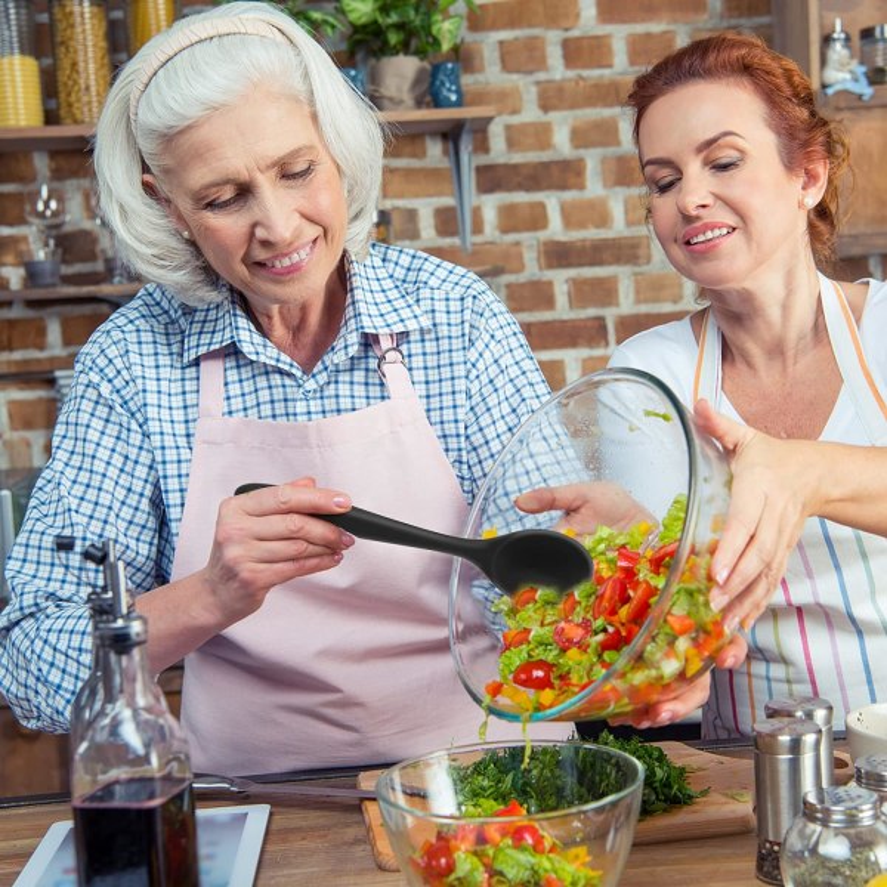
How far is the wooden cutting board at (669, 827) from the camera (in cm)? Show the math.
Edges: (364, 825), (752, 784)
Physical size ≈ 32.9 cm
Apparent size = √((752 − 364)² + (825 − 784)²) = 390 px
Focal length ≈ 1290 px
Depth = focal length × physical size ÷ apparent size = 1290 × 32.9 ÷ 390 = 108.8 cm
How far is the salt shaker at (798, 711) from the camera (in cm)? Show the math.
Edges: (767, 703), (832, 783)
Physical size ≈ 8.2 cm
Apparent size = √((832 − 767)² + (783 − 703)²) = 103 px
Depth = focal length × physical size ÷ apparent size = 1290 × 8.2 ÷ 103 = 102.7 cm
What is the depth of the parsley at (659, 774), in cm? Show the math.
Edges: (604, 731), (656, 815)
Physical size ≈ 8.5 cm
Apparent size = √((656 − 604)² + (815 − 731)²) = 99 px
Depth = focal length × physical size ÷ apparent size = 1290 × 8.5 ÷ 99 = 110.8 cm
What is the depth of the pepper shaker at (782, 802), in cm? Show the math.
Edges: (781, 718), (781, 886)
Physical size ≈ 12.8 cm
Apparent size = 886 − 718 = 168 px
Depth = focal length × physical size ÷ apparent size = 1290 × 12.8 ÷ 168 = 98.3 cm
